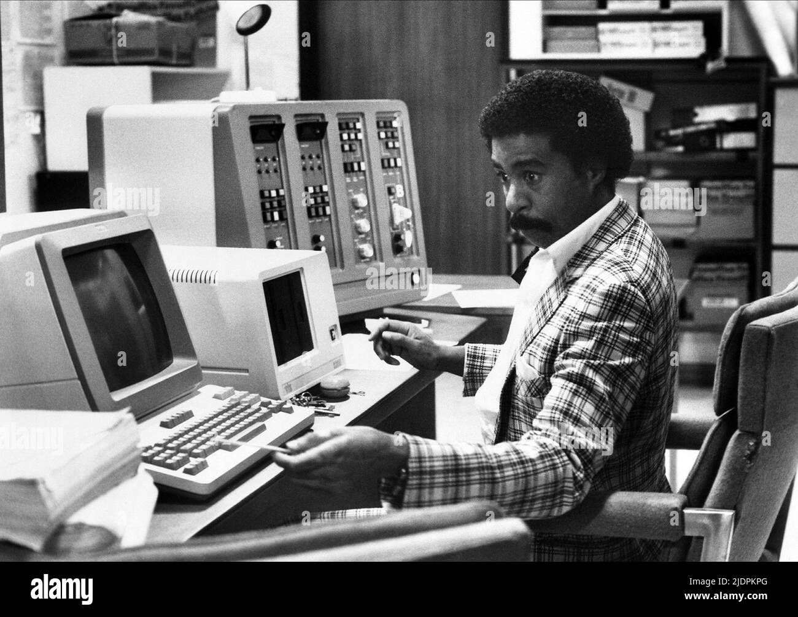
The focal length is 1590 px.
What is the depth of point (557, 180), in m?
2.406
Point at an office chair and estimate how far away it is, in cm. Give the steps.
Pixel: (350, 541)
Edge pixels: (7, 557), (529, 533)
Size in pixels = sqrt((529 - 7)^2 + (557 - 533)^2) = 523 px
True size: about 55.5 cm
Distance = focal length * true size / size in pixels = 1590 * 55.5 / 523 = 168.7 cm
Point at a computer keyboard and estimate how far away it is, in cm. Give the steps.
Pixel: (200, 430)
Edge pixels: (143, 460), (312, 411)
Size in pixels = sqrt((312 - 143)^2 + (460 - 411)^2) = 176 px
True size: about 26.0 cm
Distance = focal length * true size / size in pixels = 1590 * 26.0 / 176 = 234.9 cm
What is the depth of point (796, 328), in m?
2.300
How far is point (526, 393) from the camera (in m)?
2.377
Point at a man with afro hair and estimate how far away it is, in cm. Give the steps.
Pixel: (551, 345)
Edge pixels: (499, 501), (611, 94)
Size in pixels = sqrt((611 - 499)^2 + (501 - 94)^2) = 422 px
True size: about 63.0 cm
Distance = focal length * true size / size in pixels = 1590 * 63.0 / 422 = 237.4 cm
